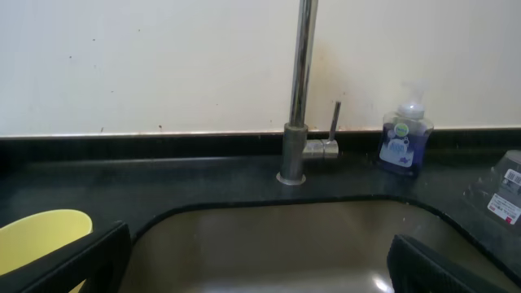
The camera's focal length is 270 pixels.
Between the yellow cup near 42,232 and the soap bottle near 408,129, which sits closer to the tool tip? The yellow cup.
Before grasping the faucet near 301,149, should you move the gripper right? Yes.
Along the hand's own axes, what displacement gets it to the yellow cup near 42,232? 193 mm to the left; 98 mm down; 97 mm forward.
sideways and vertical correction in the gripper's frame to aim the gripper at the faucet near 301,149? 59 mm to the right; 116 mm down.
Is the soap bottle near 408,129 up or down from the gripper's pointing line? Down.
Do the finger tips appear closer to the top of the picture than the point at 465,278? Yes.
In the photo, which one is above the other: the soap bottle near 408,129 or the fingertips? The soap bottle near 408,129.
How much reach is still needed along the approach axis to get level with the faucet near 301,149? Approximately 289 mm.
